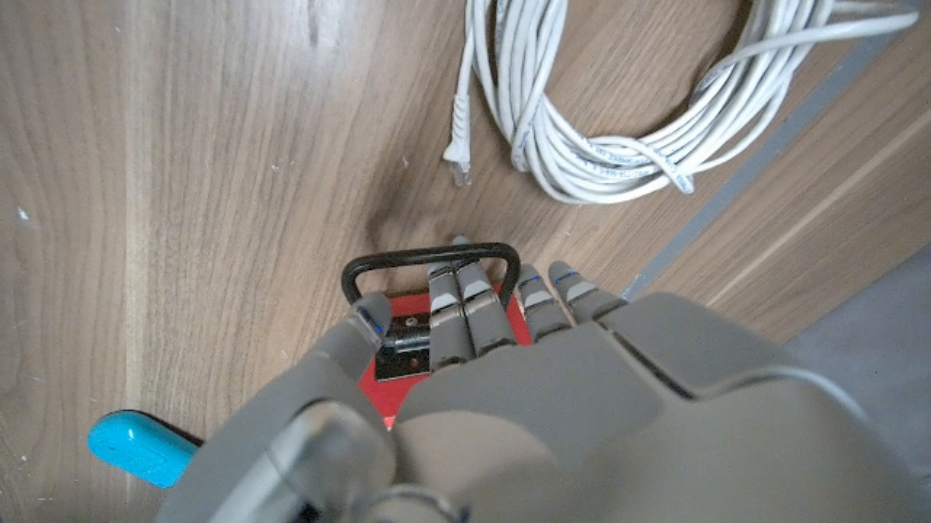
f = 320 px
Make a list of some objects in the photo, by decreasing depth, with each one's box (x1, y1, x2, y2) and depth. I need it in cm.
blue plastic object: [87, 411, 198, 488]; 27.2 cm
white ethernet cable: [444, 0, 918, 203]; 17.1 cm

